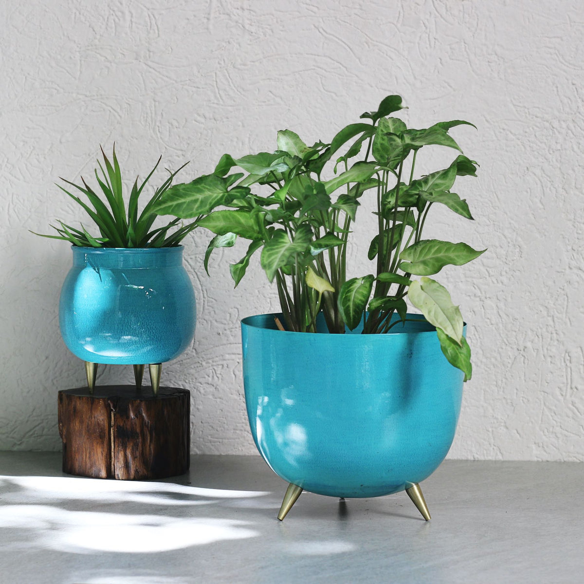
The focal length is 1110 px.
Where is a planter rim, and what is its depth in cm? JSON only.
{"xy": [354, 333], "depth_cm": 125.0}
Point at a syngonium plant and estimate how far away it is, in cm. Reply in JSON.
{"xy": [328, 219], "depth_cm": 123.0}
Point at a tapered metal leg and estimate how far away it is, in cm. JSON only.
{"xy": [289, 500], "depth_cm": 128.3}
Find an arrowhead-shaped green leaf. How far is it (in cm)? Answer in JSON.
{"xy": [435, 256], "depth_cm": 119.7}
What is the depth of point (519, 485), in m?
1.45
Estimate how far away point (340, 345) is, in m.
1.19
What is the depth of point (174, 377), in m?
1.59
